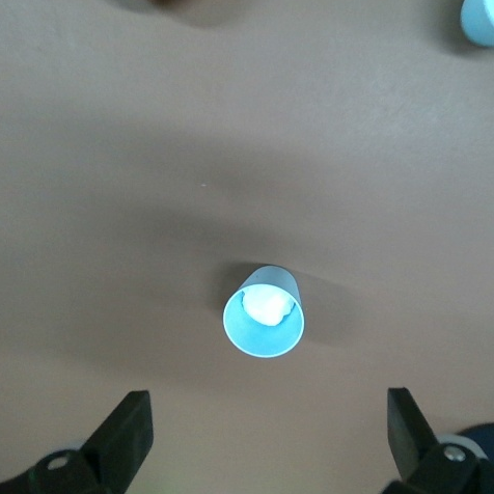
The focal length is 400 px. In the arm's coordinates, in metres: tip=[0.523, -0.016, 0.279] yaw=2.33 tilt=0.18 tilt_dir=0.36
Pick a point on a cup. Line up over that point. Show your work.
Cup: pixel (492, 20)
Going straight down, the gripper lands at: (302, 231)
Gap right in the picture: about 0.149 m
Gap up in the picture: about 0.182 m
Picture right, in the arm's axes = (cos(yaw), sin(yaw)) = (cos(2.33), sin(2.33)) = (-0.688, 0.725)
Picture up, in the arm's axes = (-sin(yaw), cos(yaw)) = (-0.725, -0.688)
Move = gap right * picture right + gap up * picture up = 0.149 * (-0.688, 0.725) + 0.182 * (-0.725, -0.688) = (-0.234, -0.017) m
New position = tip + move = (0.523, -0.016) + (-0.234, -0.017) = (0.289, -0.033) m
Length of the move = sqrt((-0.234)^2 + (-0.017)^2) = 0.235 m
Lined up to begin with (within 0.02 m)? 0.235 >= 0.02, so no
